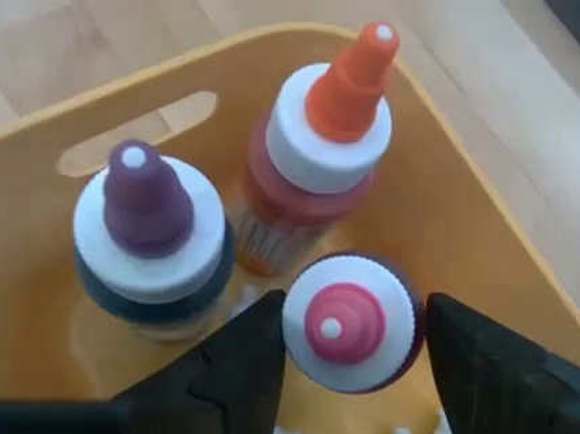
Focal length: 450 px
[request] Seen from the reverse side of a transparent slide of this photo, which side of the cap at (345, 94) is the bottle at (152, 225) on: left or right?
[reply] right
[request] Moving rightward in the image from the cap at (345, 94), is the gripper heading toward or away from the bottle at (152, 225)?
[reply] away from
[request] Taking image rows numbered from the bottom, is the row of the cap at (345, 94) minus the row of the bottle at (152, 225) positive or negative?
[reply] positive
